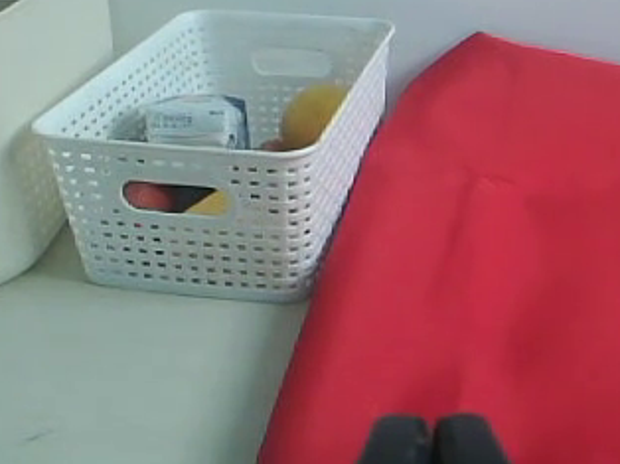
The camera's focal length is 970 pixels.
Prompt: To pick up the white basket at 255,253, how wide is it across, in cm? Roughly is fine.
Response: Roughly 17 cm.

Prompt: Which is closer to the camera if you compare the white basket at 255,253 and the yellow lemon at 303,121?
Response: It's the white basket.

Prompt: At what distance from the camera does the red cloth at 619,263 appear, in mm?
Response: It's about 520 mm away.

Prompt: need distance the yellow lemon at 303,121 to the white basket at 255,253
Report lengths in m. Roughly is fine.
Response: 0.13 m or so.

